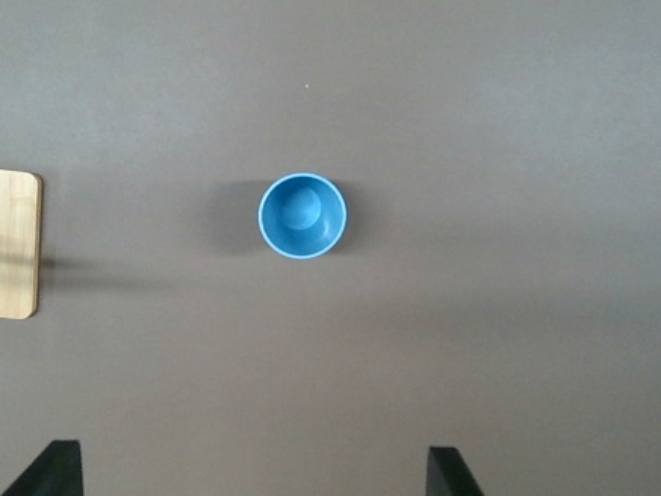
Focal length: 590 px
1. I want to know how far the cup at pixel [303, 215] is from the camera. Measure in cm.
63.7 cm
2. Range to pixel [148, 350], in cm?
64.7 cm
3. please estimate depth for pixel [448, 316]
Measure in cm.
67.3 cm
4. Looking at this photo, what's the depth of pixel [613, 325], in cm?
69.2 cm
5. How far away from the viewer does pixel [136, 15] sit, in cm?
59.5 cm
6. Is pixel [304, 230] out past 44 cm from the camera?
Yep
